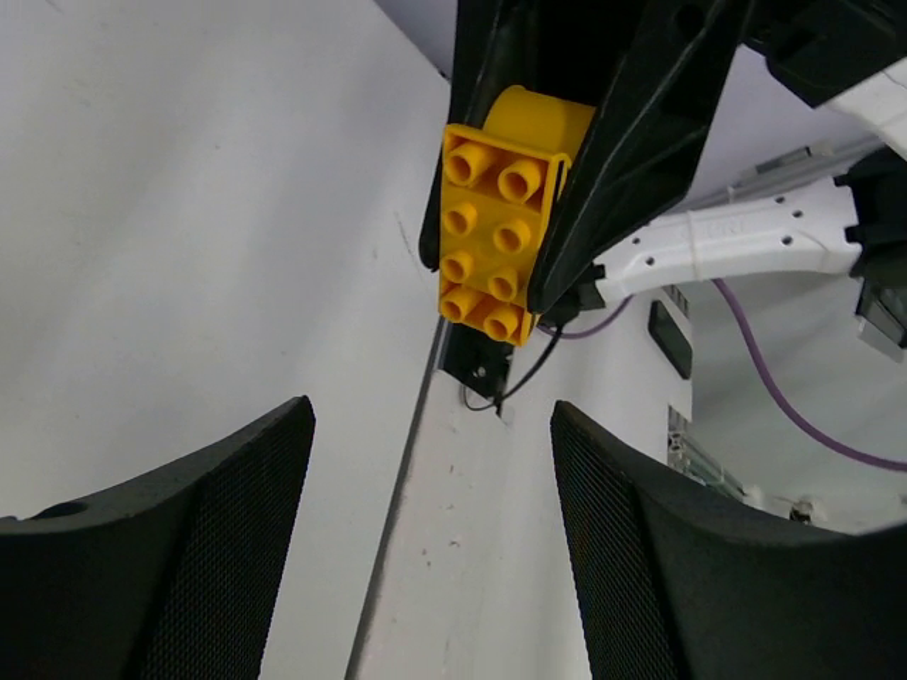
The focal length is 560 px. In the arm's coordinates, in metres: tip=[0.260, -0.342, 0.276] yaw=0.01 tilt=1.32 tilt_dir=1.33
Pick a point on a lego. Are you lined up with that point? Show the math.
Lego: at (505, 169)
Spot straight below the gripper: (134, 475)
Gap right in the image ≈ -0.001 m
Gap up in the image ≈ 0.061 m
Image right, in the arm's axes = (cos(yaw), sin(yaw)) = (cos(0.01), sin(0.01)) = (1.000, 0.010)
Image up, in the arm's axes = (-sin(yaw), cos(yaw)) = (-0.010, 1.000)
Move = gap right * image right + gap up * image up = -0.001 * (1.000, 0.010) + 0.061 * (-0.010, 1.000) = (-0.002, 0.061) m
Goal = tip + move = (0.260, -0.342) + (-0.002, 0.061) = (0.258, -0.281) m
Distance to move = sqrt((-0.002)^2 + 0.061^2) = 0.061 m
Lined up (within 0.02 m)? 0.061 >= 0.02, so no
